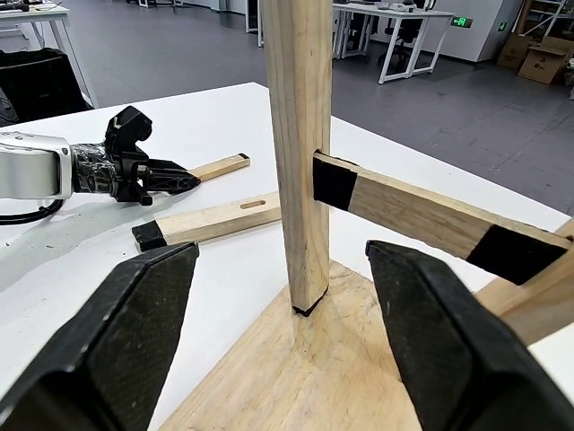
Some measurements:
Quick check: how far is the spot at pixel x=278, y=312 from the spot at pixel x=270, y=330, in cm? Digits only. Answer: 1.6
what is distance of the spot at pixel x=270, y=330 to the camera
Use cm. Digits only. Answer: 20.3
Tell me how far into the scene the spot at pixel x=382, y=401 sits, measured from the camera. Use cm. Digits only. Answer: 17.4
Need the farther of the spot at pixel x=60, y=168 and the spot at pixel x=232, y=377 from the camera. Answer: spot at pixel x=60, y=168
